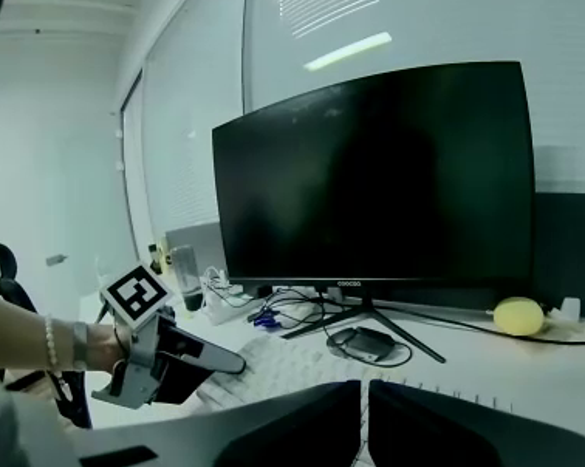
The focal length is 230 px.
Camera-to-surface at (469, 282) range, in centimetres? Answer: 29.2 cm.
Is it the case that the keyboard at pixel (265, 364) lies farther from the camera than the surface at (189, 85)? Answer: Nope.
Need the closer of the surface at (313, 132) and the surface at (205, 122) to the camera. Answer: The surface at (313, 132).
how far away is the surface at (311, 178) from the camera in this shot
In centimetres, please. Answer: 43.0 cm.
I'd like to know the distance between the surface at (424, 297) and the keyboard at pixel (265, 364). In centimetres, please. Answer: 36.7 cm.
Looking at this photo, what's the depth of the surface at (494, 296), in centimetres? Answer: 33.4 cm.
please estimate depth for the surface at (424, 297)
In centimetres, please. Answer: 44.2 cm.
